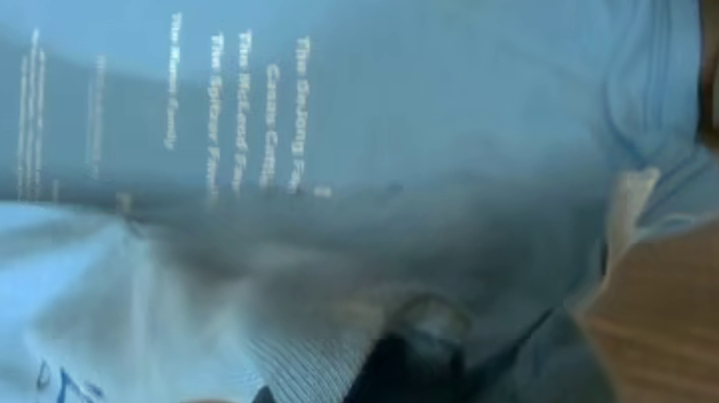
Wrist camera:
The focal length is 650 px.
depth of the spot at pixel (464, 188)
approximately 35.8 centimetres
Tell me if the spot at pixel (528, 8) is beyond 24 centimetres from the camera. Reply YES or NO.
YES
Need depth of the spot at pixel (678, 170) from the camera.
approximately 32.3 centimetres
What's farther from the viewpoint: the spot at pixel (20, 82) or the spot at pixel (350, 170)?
the spot at pixel (20, 82)
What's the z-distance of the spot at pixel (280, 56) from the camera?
approximately 38.3 centimetres
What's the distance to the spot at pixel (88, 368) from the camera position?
approximately 42.1 centimetres
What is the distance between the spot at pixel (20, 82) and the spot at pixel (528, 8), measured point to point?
approximately 35.4 centimetres
